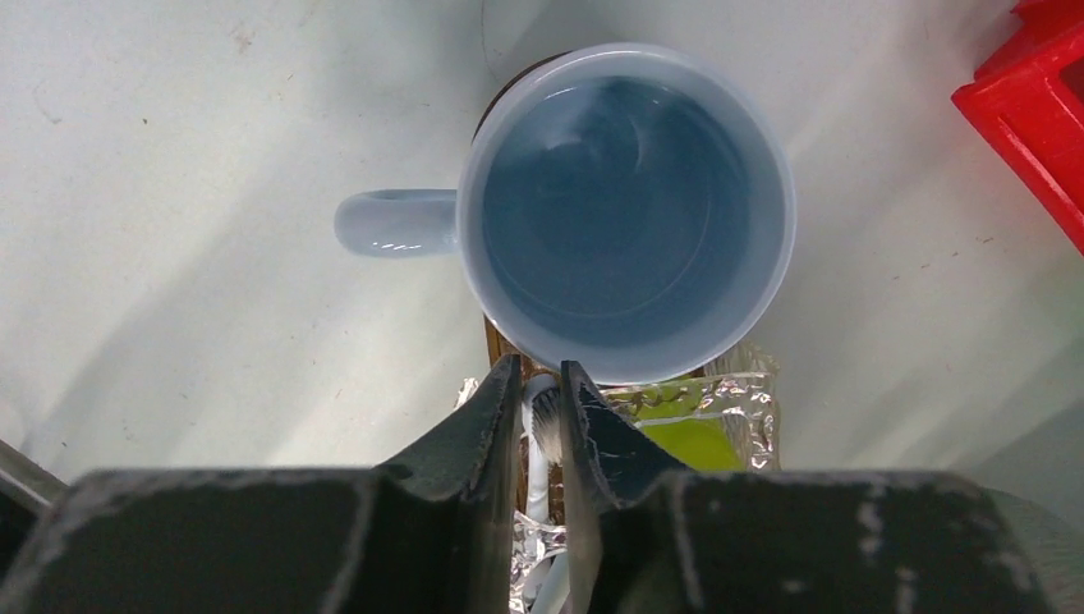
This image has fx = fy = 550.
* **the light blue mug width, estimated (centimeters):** 8.7
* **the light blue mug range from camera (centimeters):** 22.5
